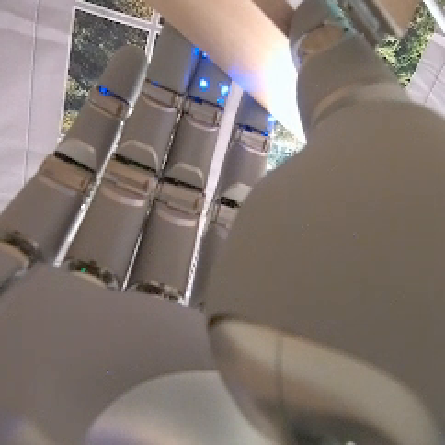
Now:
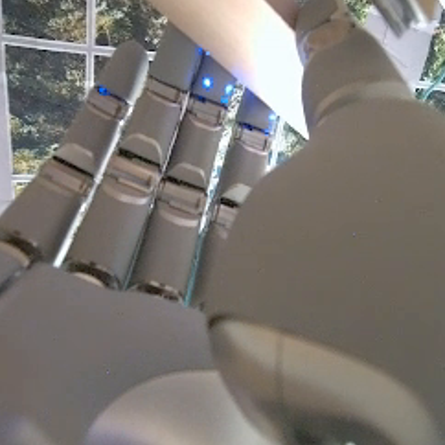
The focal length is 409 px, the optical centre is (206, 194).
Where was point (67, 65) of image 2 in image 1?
[129, 38]
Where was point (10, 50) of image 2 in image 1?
[79, 15]
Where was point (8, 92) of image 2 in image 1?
[70, 54]
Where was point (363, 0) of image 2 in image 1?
[426, 27]
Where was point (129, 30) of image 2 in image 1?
hidden
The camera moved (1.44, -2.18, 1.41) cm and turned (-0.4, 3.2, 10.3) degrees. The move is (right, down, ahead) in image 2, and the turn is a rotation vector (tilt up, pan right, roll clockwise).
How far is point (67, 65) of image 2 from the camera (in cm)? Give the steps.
Same point in image 1: (129, 38)
Lens distortion: small, but non-square pixels can throw off triangulation
Depth by eye ≈ 59.8 cm
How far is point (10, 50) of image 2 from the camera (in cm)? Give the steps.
Same point in image 1: (79, 15)
Lens distortion: small, but non-square pixels can throw off triangulation
Depth by eye ≈ 57.1 cm
